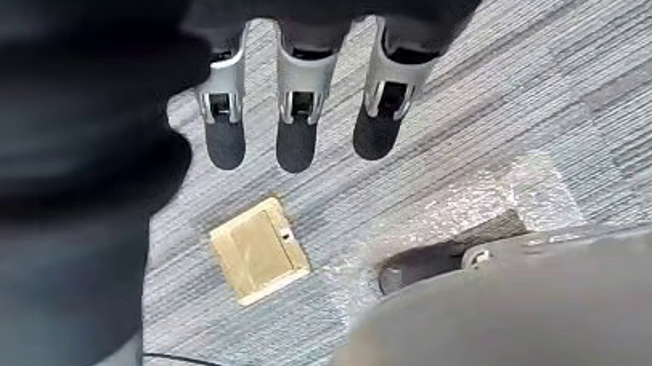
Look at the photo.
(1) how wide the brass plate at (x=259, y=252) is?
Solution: 10.8 cm
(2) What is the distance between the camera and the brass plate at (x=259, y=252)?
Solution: 63.2 cm
